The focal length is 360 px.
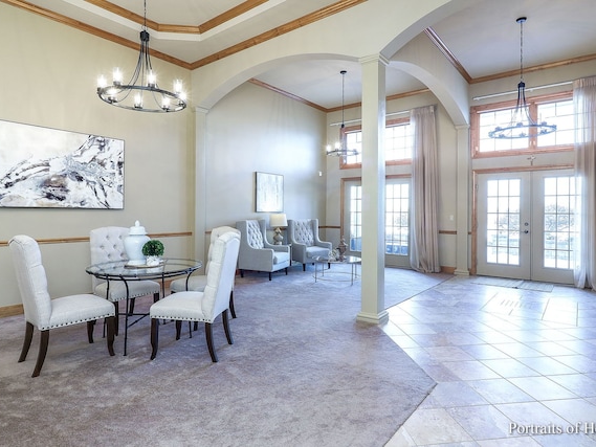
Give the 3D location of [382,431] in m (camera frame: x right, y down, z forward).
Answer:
(0.47, 1.17, 2.01)

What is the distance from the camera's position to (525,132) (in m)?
6.56

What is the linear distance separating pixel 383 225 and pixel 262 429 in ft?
8.52

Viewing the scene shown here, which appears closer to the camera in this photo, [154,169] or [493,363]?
[493,363]

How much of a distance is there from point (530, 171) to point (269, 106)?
5168 millimetres

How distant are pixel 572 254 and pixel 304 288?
182 inches

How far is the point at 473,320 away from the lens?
4087 mm

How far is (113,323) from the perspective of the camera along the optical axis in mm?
3050

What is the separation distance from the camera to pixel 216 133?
6.51 m

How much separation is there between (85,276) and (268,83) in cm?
487

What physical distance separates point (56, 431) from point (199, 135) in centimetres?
485

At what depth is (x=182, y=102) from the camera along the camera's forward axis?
367 centimetres

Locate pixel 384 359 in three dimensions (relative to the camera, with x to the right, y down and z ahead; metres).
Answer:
(0.73, 1.14, 3.00)

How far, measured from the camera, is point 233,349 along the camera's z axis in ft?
10.6

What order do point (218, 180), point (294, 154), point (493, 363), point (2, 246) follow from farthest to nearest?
1. point (294, 154)
2. point (218, 180)
3. point (2, 246)
4. point (493, 363)

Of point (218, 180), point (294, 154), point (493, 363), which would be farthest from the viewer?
point (294, 154)

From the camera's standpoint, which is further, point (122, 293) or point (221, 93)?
point (221, 93)

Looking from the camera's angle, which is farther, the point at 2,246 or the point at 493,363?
the point at 2,246

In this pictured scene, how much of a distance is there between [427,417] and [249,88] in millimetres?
6510

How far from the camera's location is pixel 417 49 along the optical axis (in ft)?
15.9

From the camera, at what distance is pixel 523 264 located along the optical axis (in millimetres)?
6563

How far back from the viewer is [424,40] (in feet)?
16.5

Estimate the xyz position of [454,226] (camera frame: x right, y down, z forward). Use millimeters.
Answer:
(3180, 62, 7287)
